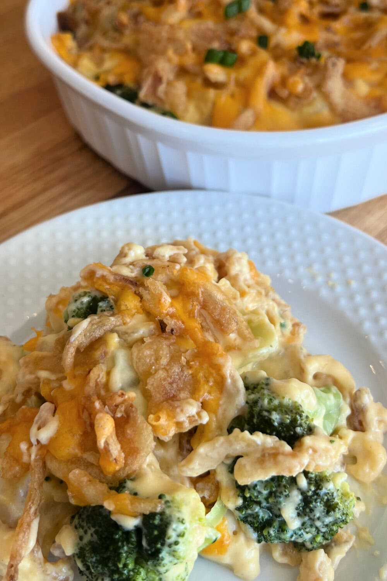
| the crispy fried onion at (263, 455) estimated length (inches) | 2 |
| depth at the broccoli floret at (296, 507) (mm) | 291 |
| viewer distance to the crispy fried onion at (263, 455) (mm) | 280 |
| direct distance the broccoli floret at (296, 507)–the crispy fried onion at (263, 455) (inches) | 1 |
